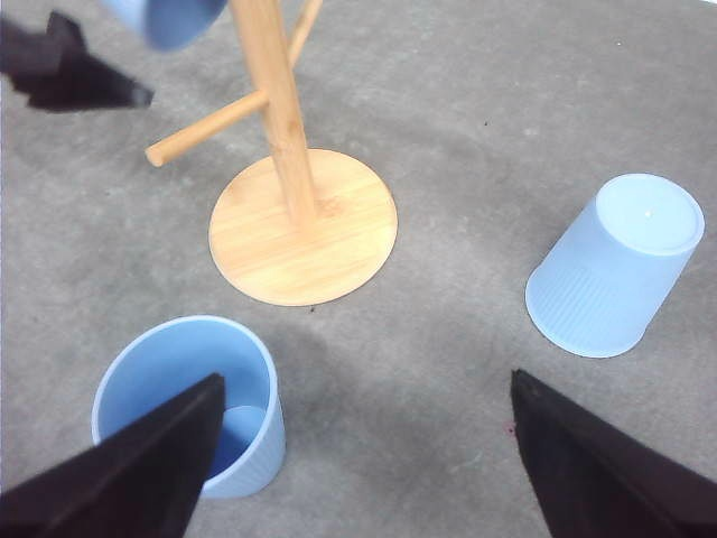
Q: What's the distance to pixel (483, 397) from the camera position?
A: 33.5 cm
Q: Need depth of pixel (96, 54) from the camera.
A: 54.0 cm
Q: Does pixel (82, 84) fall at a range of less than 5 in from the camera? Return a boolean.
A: False
